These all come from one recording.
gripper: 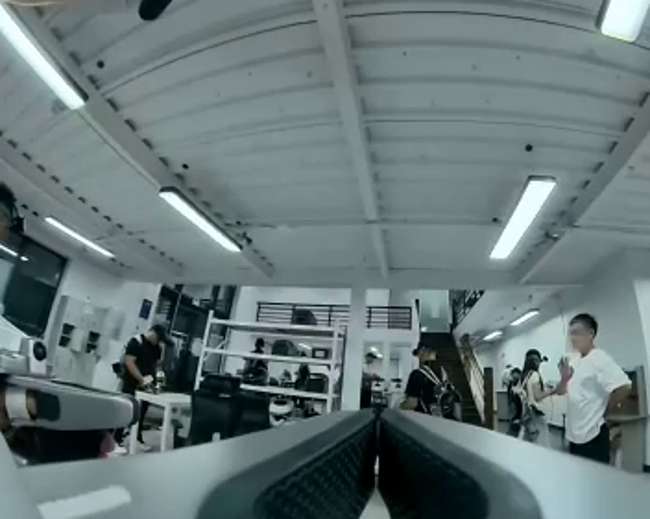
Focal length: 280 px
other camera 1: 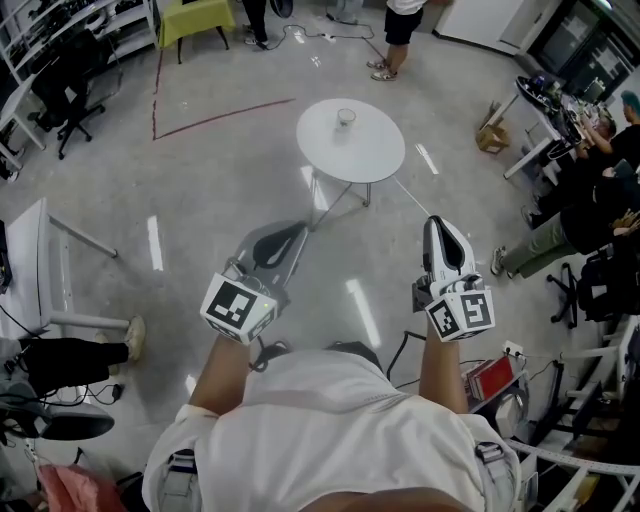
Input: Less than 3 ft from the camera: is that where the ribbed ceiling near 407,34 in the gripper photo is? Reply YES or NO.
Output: NO.
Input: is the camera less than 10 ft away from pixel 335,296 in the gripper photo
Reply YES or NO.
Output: NO.
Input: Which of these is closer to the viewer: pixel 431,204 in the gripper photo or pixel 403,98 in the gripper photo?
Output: Pixel 403,98 in the gripper photo.
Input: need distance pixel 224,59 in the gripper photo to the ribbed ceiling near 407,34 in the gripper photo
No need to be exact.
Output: 5 ft.
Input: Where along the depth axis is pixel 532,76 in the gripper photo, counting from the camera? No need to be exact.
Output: 5 ft.
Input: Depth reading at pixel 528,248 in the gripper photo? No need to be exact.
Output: 12 ft.
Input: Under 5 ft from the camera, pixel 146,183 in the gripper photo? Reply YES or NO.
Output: NO.
